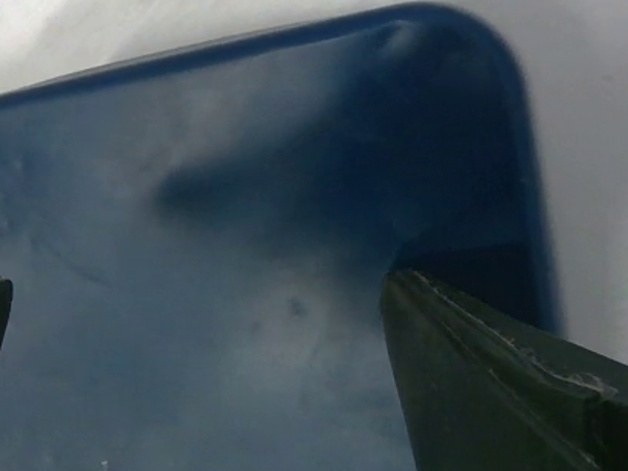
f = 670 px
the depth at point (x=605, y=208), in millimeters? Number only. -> 194
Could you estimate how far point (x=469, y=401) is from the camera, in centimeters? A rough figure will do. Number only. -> 11
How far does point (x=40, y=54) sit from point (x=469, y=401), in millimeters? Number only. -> 213
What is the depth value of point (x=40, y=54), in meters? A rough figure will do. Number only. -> 0.25
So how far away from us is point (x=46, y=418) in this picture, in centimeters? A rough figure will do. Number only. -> 21
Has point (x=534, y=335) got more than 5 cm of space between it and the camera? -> Yes
